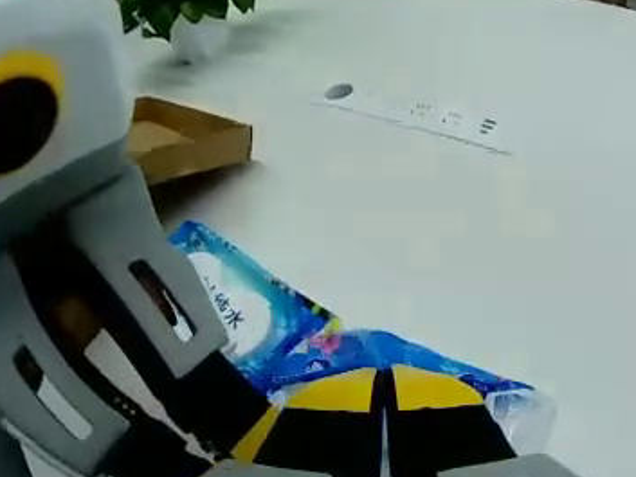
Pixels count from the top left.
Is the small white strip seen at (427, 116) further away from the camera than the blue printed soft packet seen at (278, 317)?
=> Yes
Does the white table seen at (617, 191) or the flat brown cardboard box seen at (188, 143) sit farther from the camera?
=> That's the flat brown cardboard box.
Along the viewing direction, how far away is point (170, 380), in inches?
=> That's 3.6 in.
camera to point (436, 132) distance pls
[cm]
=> Estimated at 37.7 cm.
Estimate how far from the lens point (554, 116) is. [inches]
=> Close to 13.5 in.
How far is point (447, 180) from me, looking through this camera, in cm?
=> Around 32.9 cm.
